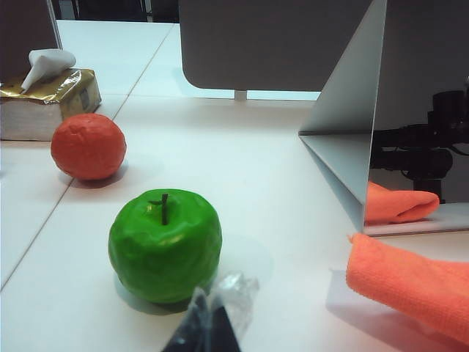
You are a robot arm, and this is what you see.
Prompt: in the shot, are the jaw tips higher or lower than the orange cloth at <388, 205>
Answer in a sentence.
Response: In the shot, the jaw tips appear lower than the orange cloth at <388, 205>.

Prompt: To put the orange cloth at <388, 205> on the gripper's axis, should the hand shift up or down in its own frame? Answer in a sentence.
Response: In the tool frame, the vertical direction toward the orange cloth at <388, 205> is down.

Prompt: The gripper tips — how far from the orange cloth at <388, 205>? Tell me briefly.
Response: Roughly 0.253 m.

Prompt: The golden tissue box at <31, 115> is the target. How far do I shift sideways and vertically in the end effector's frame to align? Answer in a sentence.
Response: You'd move 0.262 m to the left and 0.060 m down.

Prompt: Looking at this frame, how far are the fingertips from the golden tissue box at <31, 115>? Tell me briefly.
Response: 0.439 m away.

